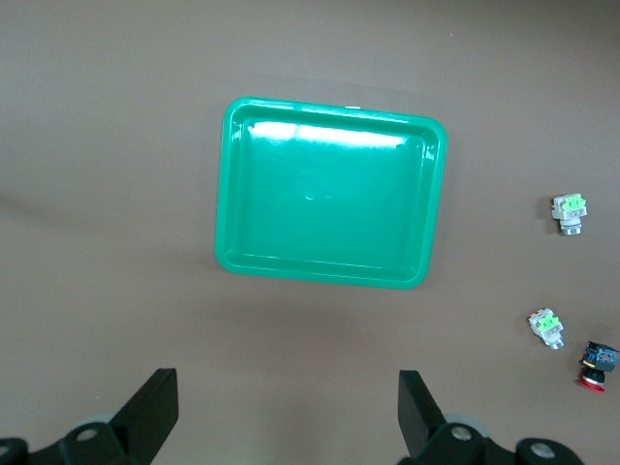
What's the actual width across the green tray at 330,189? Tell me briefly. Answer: Edge to edge, the green tray at 330,189 spans 32.9 centimeters.
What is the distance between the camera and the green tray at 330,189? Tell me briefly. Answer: From the viewpoint of this photo, the green tray at 330,189 is 59.4 centimeters away.
